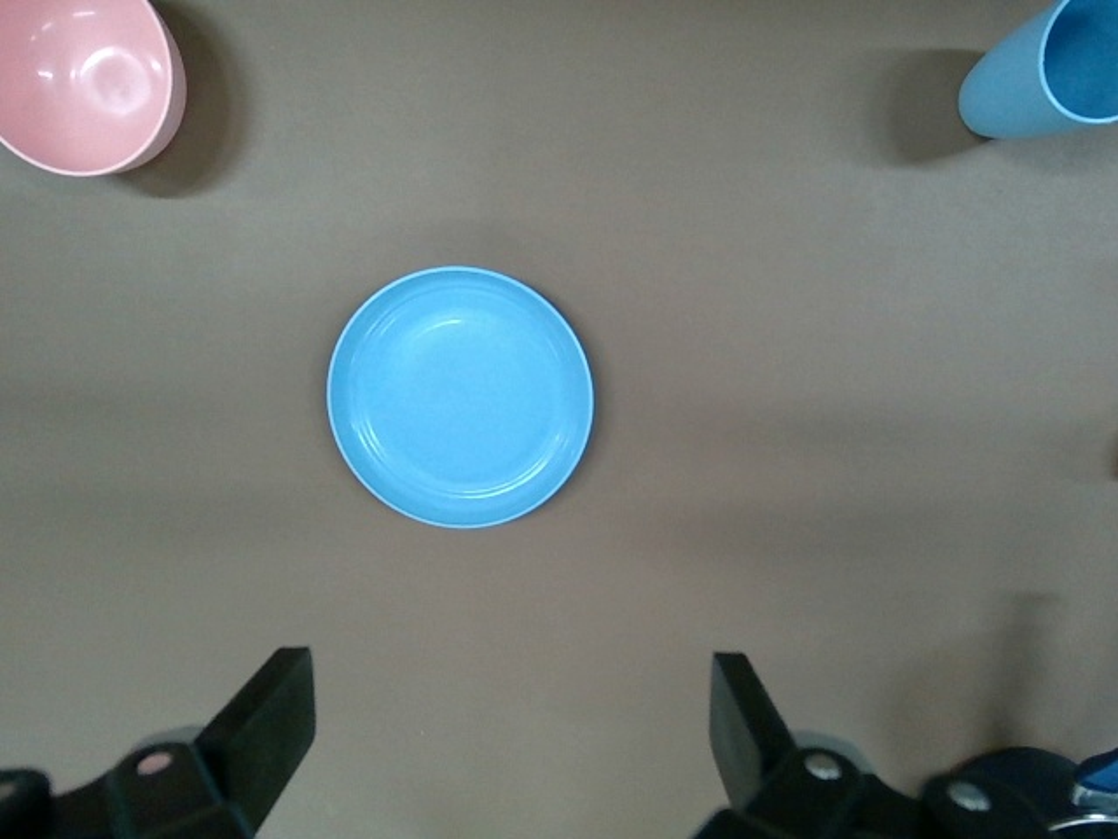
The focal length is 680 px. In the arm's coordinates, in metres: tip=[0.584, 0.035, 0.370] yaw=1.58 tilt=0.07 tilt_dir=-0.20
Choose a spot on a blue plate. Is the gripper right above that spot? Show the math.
Blue plate: at (460, 388)
Going straight down, the gripper lands at: (551, 413)
Error right in the picture ≈ -0.070 m
Error up in the picture ≈ 0.019 m
Picture right, in the arm's axes = (cos(yaw), sin(yaw)) = (cos(1.58), sin(1.58)) = (-0.009, 1.000)
Picture up, in the arm's axes = (-sin(yaw), cos(yaw)) = (-1.000, -0.009)
Move = error right · picture right + error up · picture up = -0.070 · (-0.009, 1.000) + 0.019 · (-1.000, -0.009) = (-0.018, -0.070) m
New position = tip + move = (0.584, 0.035) + (-0.018, -0.070) = (0.566, -0.035) m
Length of the move = √((-0.018)² + (-0.070)²) = 0.072 m
Lined up (within 0.02 m)? 0.072 ≥ 0.02, so no
